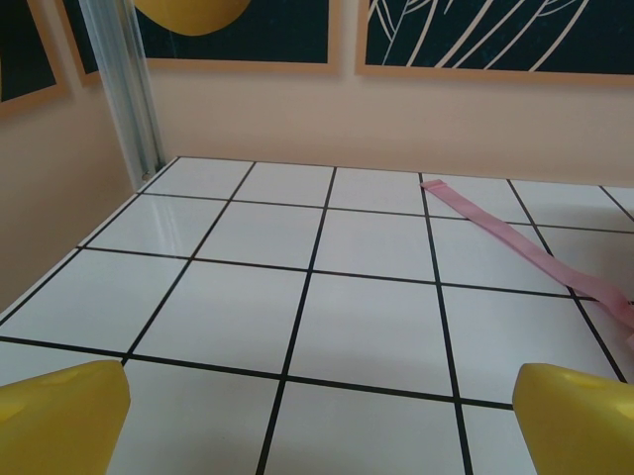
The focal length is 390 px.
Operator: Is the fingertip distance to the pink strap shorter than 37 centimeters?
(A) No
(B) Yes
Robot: (B) Yes
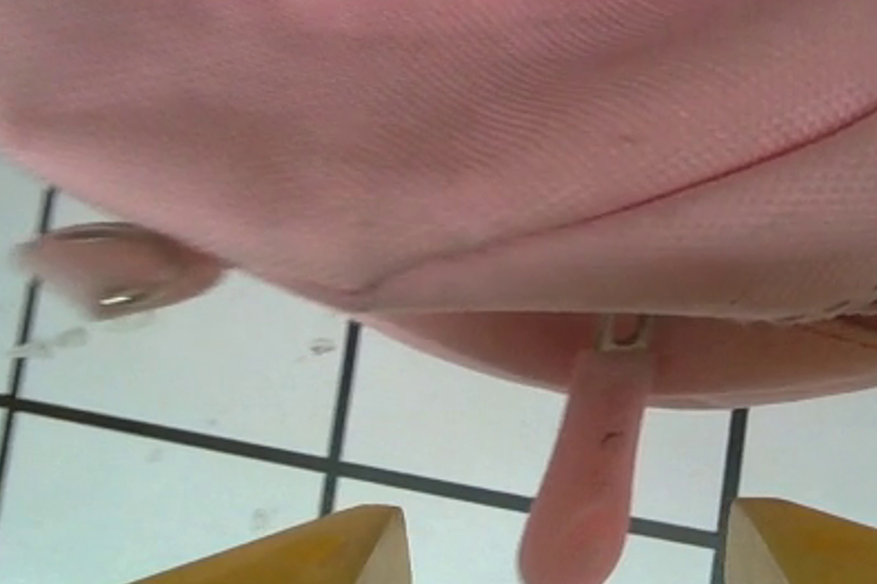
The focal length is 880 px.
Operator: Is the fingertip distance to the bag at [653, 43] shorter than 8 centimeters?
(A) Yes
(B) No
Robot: (A) Yes
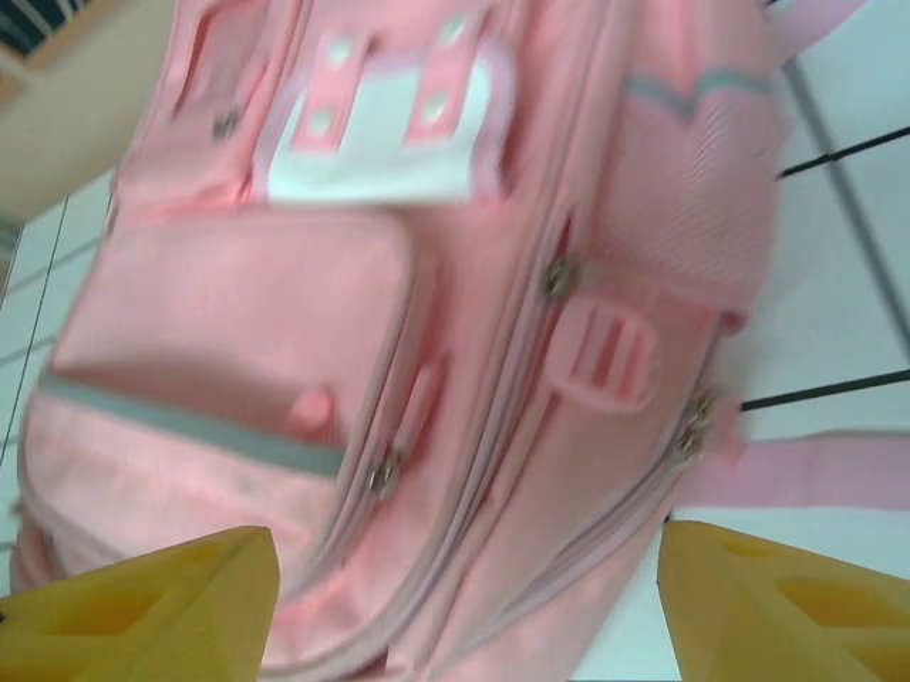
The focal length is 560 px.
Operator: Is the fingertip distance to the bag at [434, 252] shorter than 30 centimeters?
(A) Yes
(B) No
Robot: (A) Yes
